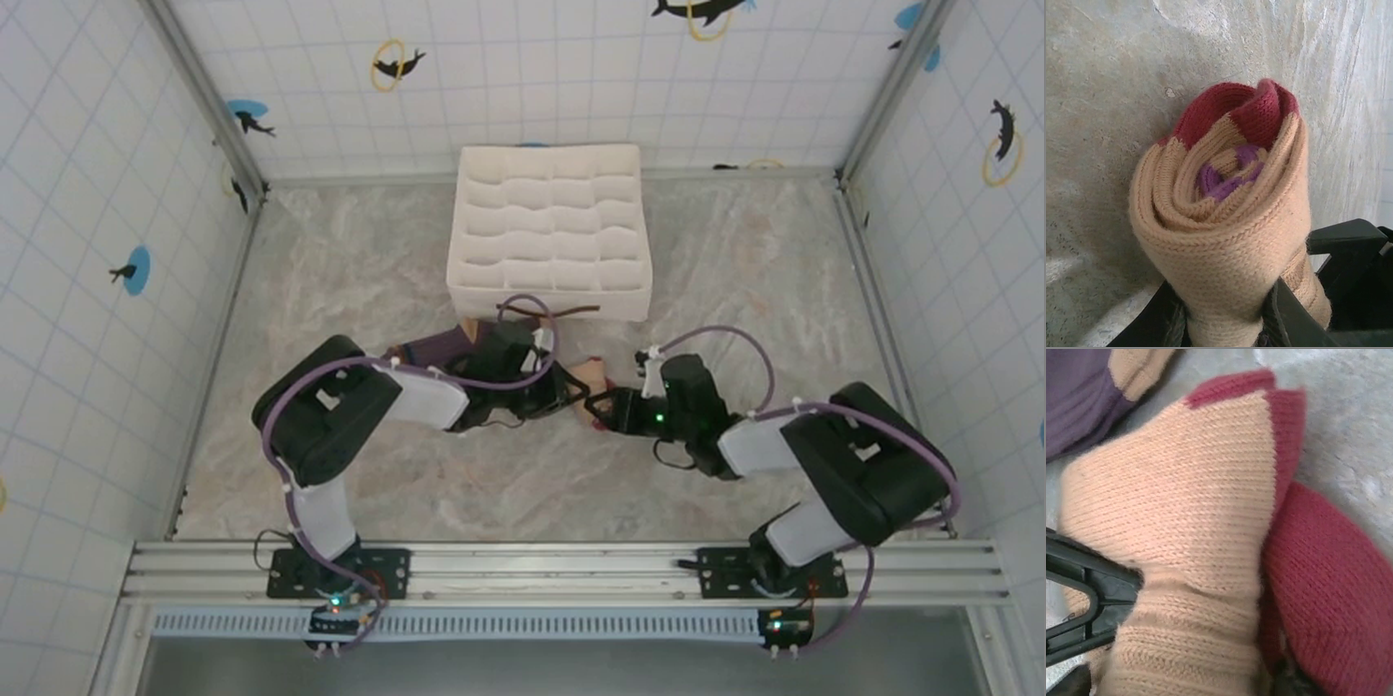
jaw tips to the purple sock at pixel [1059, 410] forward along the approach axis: 6.4 in
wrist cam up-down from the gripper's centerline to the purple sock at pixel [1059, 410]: 2.1 in up
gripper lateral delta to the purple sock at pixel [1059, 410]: 2.9 in left
